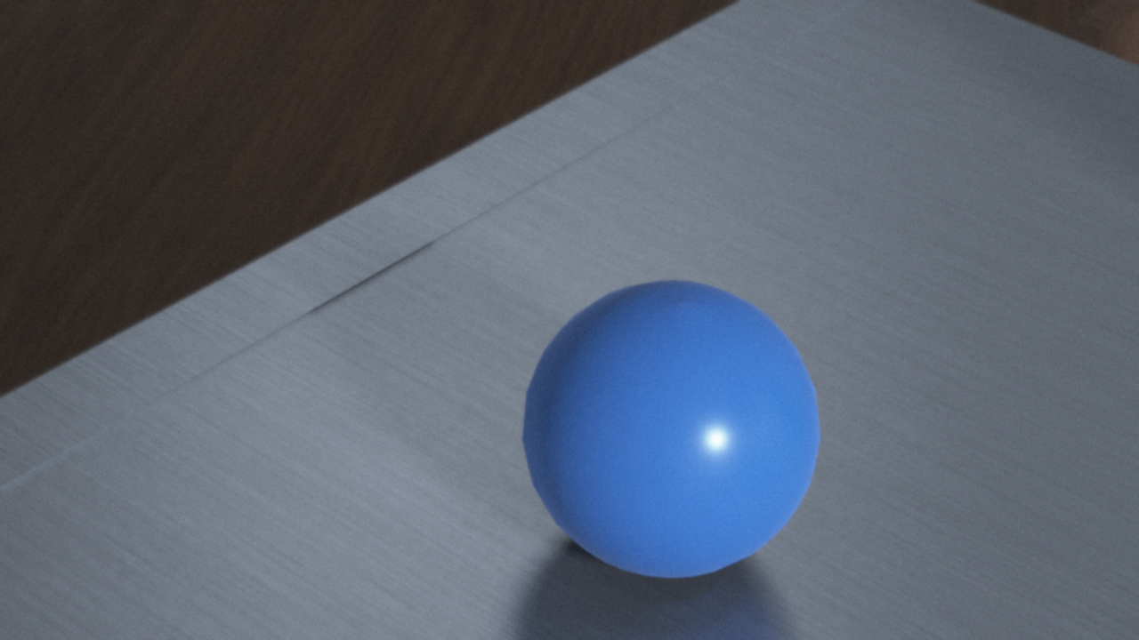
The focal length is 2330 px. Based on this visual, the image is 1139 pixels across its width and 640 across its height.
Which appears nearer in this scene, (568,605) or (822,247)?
(568,605)

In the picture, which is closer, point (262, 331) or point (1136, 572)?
point (1136, 572)

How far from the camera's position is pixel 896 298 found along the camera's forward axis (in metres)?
0.41

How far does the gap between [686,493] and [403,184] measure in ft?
0.42

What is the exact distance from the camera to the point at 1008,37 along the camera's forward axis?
495 millimetres

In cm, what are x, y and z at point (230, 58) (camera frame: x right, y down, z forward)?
(-43.2, -33.3, 295.8)

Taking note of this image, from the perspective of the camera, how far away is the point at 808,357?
1.283 feet

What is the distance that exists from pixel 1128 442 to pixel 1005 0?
9.773 feet

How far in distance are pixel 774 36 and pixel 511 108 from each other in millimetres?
2433

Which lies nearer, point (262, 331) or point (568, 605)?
point (568, 605)

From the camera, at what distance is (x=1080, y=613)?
1.123 feet

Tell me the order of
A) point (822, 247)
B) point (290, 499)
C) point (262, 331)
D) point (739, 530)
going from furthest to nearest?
point (822, 247)
point (262, 331)
point (290, 499)
point (739, 530)

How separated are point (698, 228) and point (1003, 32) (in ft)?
0.37

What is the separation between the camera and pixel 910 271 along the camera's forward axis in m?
0.42

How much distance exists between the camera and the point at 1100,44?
578mm

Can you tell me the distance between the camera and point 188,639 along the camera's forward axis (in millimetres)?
323

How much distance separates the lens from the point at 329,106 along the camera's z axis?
9.440 ft

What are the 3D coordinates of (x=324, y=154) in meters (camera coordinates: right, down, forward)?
(-0.293, -0.198, 2.782)

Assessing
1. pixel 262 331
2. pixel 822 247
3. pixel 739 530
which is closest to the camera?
pixel 739 530

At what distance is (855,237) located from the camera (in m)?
0.42

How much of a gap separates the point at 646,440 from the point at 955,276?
0.390ft

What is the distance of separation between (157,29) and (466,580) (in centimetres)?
274.9

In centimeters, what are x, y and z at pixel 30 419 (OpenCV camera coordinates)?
(-8.3, 1.5, 36.0)
